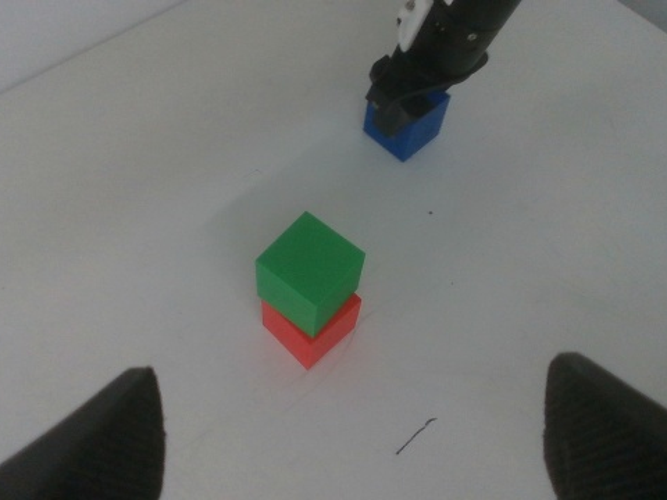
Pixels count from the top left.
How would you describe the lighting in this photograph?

The lighting is soft and rather dim, giving the pale surface a greyish appearance.

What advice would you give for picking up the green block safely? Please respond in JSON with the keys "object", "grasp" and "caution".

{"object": "green block", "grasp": "Grip two opposite side faces gently and lift straight up.", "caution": "Avoid disturbing the red block beneath it."}

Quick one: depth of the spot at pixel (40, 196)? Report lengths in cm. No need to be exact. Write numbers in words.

Fifty-five centimetres

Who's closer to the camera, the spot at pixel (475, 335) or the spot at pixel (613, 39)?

The spot at pixel (475, 335)

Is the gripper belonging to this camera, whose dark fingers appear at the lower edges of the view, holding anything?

No, its two dark fingers are wide apart with nothing held between them.

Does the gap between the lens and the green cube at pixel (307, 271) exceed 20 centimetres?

Yep

